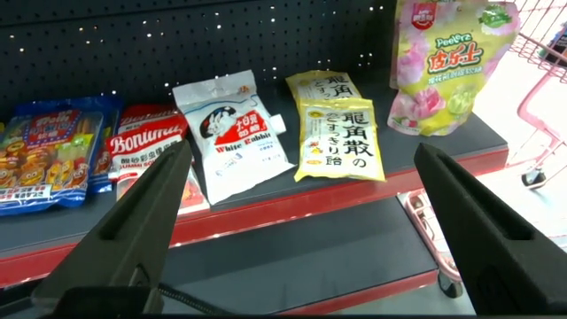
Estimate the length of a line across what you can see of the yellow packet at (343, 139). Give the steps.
True span ≈ 12.2 cm
Edge pixels: (300, 140), (376, 139)
Apparent span = sqrt((376 - 300)^2 + (140 - 139)^2) = 76 px
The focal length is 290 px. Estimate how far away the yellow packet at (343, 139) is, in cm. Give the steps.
Depth = focal length * true span / apparent span = 290 * 12.2 / 76 = 46.6 cm
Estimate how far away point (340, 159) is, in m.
0.435
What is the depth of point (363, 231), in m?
0.811
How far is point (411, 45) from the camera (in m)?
0.423
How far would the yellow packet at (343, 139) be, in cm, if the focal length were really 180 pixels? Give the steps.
Depth = focal length * true span / apparent span = 180 * 12.2 / 76 = 28.9 cm
